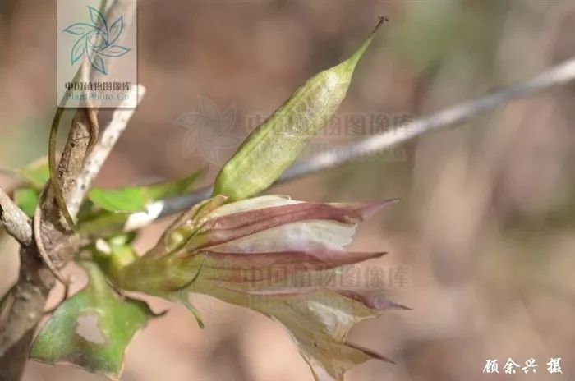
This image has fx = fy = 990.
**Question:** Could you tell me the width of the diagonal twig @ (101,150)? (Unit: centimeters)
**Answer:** 0.2 centimeters.

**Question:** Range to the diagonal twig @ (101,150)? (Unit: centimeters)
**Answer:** 13.9 centimeters.

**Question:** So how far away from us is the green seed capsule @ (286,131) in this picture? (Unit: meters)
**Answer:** 0.131 meters.

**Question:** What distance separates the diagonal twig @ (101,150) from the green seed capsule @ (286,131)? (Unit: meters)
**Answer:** 0.027 meters.

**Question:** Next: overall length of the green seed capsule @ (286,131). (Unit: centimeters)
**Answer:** 3.1 centimeters.

